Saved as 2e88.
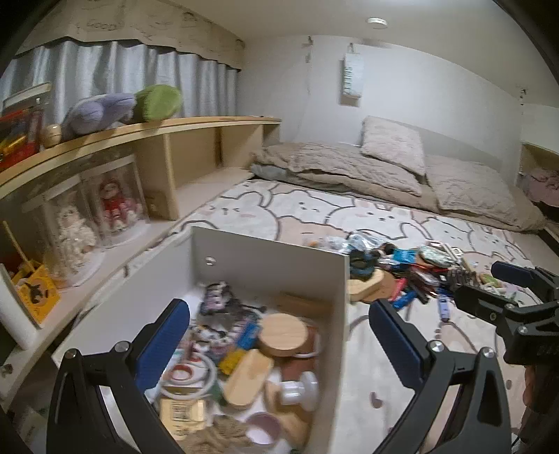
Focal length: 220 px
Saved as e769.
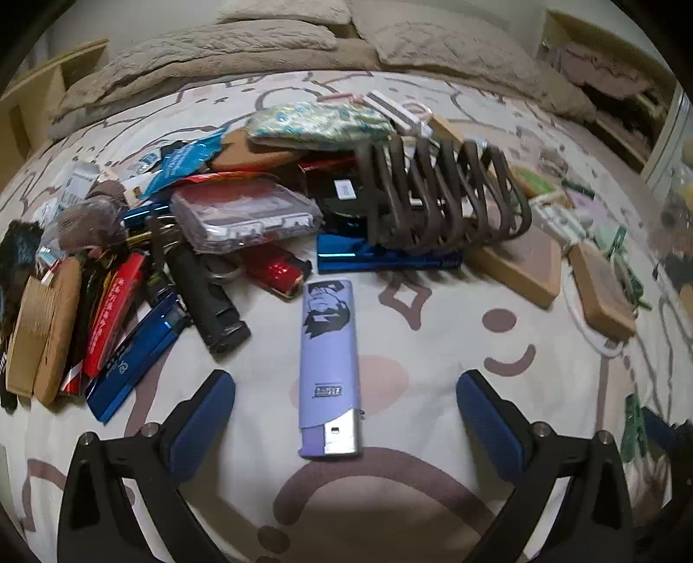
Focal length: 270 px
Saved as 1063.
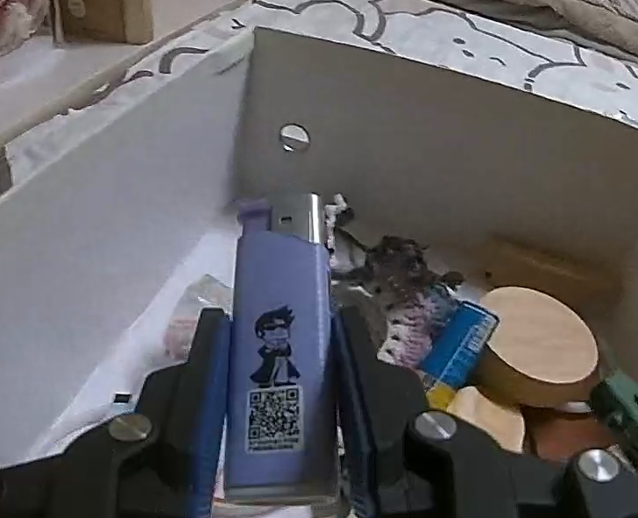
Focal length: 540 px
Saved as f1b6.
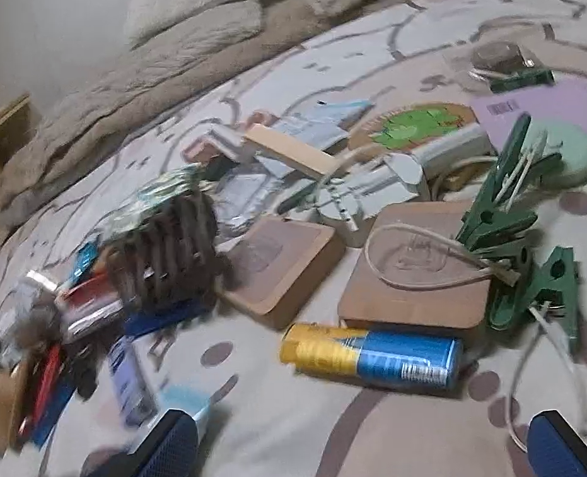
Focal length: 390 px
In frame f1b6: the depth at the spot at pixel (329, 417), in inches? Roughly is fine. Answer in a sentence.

The range from the camera to the spot at pixel (329, 417) is 6 inches.

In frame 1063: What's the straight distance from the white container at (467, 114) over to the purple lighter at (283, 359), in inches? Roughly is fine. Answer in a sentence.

The white container at (467, 114) and the purple lighter at (283, 359) sit about 9 inches from each other.

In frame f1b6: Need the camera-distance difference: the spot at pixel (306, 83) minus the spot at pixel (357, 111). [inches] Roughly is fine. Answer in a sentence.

The additional distance from the camera to the spot at pixel (306, 83), beyond the spot at pixel (357, 111), is 5 inches.

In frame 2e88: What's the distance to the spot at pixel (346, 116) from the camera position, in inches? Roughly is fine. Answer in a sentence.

The spot at pixel (346, 116) is at a depth of 45 inches.

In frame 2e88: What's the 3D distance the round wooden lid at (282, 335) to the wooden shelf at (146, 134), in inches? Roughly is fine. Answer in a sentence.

The round wooden lid at (282, 335) and the wooden shelf at (146, 134) are 19 inches apart.

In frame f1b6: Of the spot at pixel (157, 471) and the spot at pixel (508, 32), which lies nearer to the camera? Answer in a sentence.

Weighing the spot at pixel (157, 471) against the spot at pixel (508, 32) for camera distance, the nearer is the spot at pixel (157, 471).

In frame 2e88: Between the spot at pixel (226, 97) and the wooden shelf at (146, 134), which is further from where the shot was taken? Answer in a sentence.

In terms of distance to the camera, between the wooden shelf at (146, 134) and the spot at pixel (226, 97) the larger belongs to the spot at pixel (226, 97).

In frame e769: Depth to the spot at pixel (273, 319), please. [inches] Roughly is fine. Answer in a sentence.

The camera sees the spot at pixel (273, 319) at a depth of 5 inches.

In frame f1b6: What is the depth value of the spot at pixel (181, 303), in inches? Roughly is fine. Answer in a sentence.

The spot at pixel (181, 303) lies at roughly 10 inches from the camera.

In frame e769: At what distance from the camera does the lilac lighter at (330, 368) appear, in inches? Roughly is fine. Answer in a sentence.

The camera depth at the lilac lighter at (330, 368) is 4 inches.

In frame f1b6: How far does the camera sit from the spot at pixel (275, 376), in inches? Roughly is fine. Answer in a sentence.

The spot at pixel (275, 376) has a depth from the camera of 7 inches.

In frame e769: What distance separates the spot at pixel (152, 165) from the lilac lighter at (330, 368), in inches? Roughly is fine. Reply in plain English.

Straight-line distance, the spot at pixel (152, 165) to the lilac lighter at (330, 368): 10 inches.

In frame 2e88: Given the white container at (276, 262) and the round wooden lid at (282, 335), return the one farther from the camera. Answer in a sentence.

When the white container at (276, 262) and the round wooden lid at (282, 335) are compared by camera distance, the farther is the white container.

